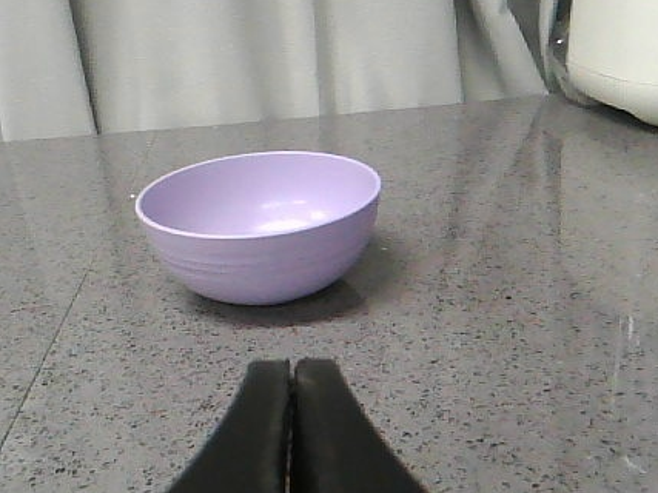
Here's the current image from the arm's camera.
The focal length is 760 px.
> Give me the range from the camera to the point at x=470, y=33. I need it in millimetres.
792 millimetres.
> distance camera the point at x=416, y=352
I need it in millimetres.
365 millimetres.
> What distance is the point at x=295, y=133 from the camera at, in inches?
29.1 inches.
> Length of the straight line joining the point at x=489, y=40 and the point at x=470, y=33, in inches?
0.8 inches.
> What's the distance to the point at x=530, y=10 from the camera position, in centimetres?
80.2 centimetres.
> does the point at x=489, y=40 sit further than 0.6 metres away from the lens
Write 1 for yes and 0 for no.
1
